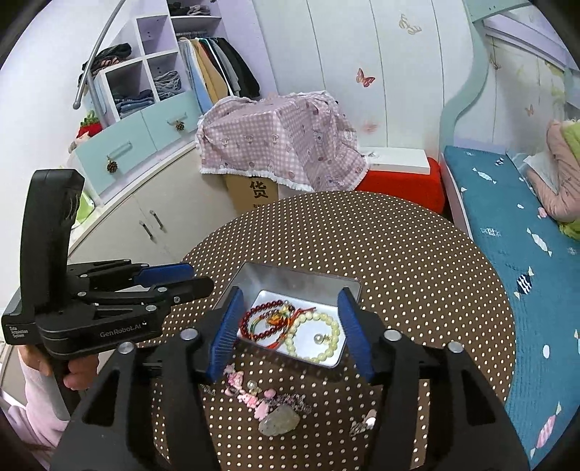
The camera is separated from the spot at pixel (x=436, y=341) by 0.197m.
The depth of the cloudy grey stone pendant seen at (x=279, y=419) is 0.171m.
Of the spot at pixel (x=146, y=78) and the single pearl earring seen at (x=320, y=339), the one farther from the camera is the spot at pixel (x=146, y=78).
